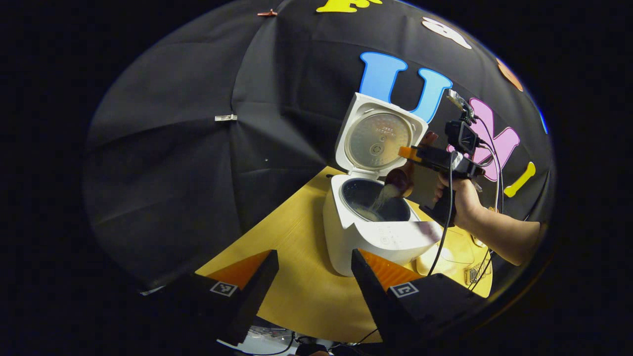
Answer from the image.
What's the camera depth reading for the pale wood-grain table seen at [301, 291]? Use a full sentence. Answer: The z-distance from the camera to the pale wood-grain table seen at [301, 291] is 0.250 m.
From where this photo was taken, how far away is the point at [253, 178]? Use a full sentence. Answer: From the lens, the point at [253, 178] is about 0.746 m away.
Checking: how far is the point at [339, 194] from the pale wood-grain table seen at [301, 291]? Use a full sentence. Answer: Measured point to point, the point at [339, 194] and the pale wood-grain table seen at [301, 291] are 0.266 m apart.
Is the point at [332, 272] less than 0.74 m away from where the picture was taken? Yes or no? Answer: yes
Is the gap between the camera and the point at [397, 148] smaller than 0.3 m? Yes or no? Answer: no
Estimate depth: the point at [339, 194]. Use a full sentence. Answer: Seen from the camera, the point at [339, 194] lies at a depth of 0.371 m.
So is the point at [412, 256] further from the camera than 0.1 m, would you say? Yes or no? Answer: yes
